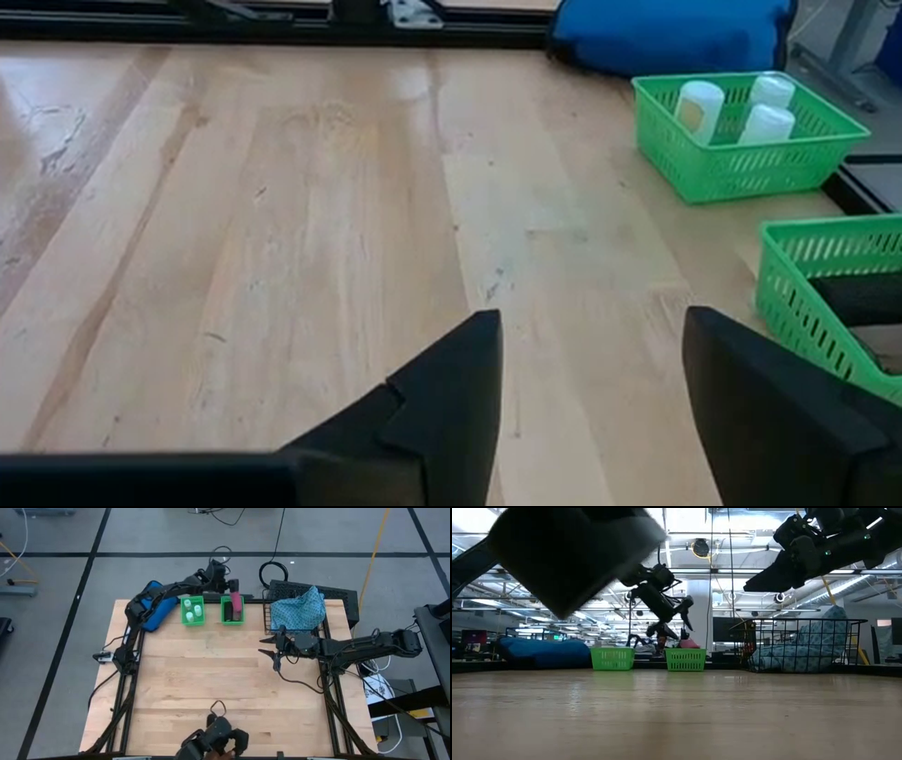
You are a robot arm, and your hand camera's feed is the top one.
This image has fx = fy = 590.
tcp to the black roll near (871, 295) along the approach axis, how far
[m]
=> About 0.205 m
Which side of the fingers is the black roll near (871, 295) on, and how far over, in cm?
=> Right by 18.0 cm
